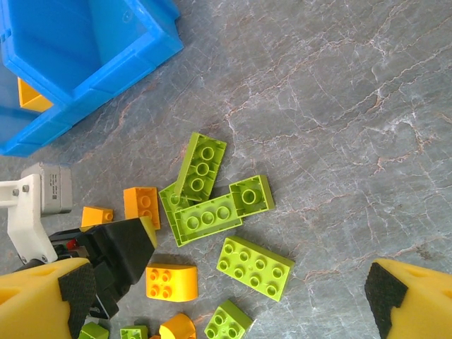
The vertical direction in the image that takes the gripper away from the blue bin at pixel 80,52 is down.
As viewed by the camera, the blue bin at pixel 80,52 sits, relative to the gripper fingers, on the left.
Relative to the lime green brick at pixel 263,270, the blue bin at pixel 80,52 is, in the camera's directions, 221mm left, 237mm up and 116mm forward.
